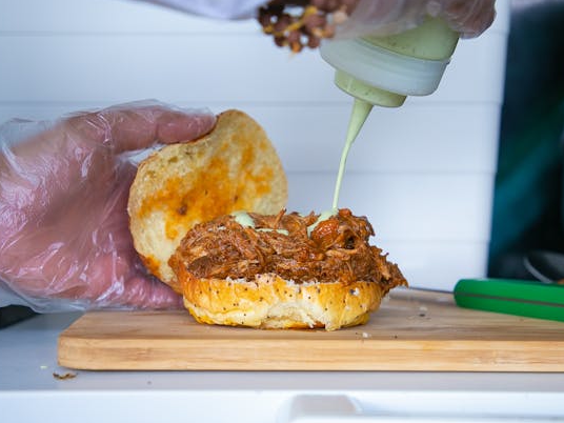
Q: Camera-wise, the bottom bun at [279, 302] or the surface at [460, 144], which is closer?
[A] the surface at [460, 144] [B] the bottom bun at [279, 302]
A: B
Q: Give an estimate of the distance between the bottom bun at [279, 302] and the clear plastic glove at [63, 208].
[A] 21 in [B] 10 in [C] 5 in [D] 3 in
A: C
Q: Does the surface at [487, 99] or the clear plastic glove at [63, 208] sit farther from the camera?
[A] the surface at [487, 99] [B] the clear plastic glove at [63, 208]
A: A
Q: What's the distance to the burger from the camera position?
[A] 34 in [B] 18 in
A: B
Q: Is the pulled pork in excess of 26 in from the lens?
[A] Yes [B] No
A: B
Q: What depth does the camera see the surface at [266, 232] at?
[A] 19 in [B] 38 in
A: A
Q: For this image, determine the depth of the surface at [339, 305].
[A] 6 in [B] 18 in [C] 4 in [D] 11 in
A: B
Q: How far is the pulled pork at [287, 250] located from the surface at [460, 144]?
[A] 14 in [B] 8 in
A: B
